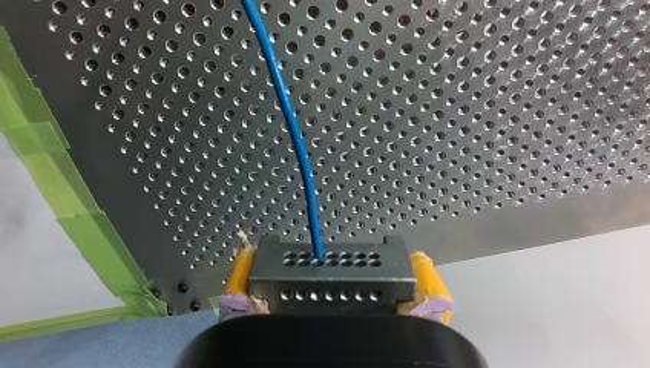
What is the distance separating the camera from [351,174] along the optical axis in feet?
1.31

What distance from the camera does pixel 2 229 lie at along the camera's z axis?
41.5 cm

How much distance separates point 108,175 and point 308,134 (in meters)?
0.17

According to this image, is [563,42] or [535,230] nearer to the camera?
[563,42]

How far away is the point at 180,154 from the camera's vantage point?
0.38 m

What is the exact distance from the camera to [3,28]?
30.6cm

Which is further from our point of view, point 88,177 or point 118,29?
point 88,177

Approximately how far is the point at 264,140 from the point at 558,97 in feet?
0.78

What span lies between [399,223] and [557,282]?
21.2cm

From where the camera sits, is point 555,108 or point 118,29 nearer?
point 118,29

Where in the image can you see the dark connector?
[331,275]

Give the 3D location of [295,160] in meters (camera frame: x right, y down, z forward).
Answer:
(-0.027, -0.031, 0.387)

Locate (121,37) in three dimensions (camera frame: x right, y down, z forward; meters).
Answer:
(-0.140, -0.108, 0.316)

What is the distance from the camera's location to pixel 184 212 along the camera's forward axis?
1.359 feet

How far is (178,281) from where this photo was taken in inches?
18.47

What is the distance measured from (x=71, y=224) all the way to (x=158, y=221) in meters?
0.08

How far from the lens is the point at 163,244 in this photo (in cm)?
43.6

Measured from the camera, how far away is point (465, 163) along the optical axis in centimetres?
40.1
